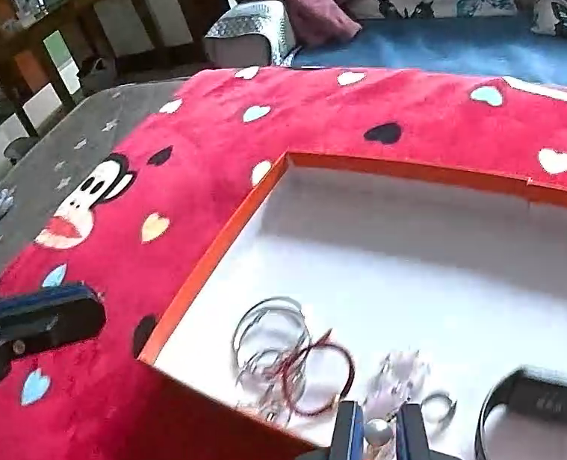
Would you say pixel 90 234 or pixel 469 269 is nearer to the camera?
pixel 469 269

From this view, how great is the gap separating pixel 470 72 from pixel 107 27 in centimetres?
263.1

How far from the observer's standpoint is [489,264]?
25.2cm

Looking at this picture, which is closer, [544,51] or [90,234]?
[90,234]

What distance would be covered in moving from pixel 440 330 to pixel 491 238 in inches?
2.88

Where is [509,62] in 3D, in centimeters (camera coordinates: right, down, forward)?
(55.9, -45.9, 103.9)

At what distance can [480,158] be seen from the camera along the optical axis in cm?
32.4

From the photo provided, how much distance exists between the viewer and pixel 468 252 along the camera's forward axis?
263 millimetres

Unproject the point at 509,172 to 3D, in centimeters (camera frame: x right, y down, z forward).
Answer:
(16.2, -4.7, 30.6)

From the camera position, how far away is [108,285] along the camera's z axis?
0.366 m

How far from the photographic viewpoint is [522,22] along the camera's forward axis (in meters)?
1.210

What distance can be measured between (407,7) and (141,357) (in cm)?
148.4

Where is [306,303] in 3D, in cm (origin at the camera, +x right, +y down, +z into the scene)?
(1.4, 4.5, 28.0)

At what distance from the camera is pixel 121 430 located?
0.866 feet

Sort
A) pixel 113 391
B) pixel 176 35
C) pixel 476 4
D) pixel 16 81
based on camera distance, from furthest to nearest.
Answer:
pixel 16 81
pixel 176 35
pixel 476 4
pixel 113 391

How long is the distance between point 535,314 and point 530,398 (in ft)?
0.193

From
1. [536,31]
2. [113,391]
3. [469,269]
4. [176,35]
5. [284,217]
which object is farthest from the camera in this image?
[176,35]

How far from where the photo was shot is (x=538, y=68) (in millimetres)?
992

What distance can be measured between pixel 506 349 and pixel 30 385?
1.139ft

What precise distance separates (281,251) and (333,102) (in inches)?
7.68

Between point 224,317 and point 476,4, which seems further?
point 476,4

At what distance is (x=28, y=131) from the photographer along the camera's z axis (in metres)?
2.723

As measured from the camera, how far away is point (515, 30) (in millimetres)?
1176
